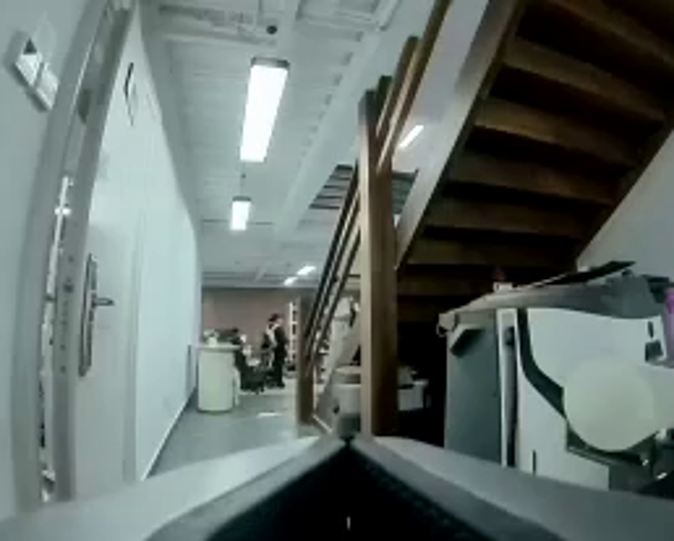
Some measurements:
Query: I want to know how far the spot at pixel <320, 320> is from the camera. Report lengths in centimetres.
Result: 299.0 cm
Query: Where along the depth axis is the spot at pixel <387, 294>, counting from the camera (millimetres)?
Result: 2046 mm
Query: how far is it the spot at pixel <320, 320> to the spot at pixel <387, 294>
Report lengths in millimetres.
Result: 1055 mm
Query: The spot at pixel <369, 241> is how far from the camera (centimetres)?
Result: 206.9 cm
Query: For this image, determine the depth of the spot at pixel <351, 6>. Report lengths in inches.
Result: 70.9 in
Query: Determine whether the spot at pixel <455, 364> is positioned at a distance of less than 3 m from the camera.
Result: yes
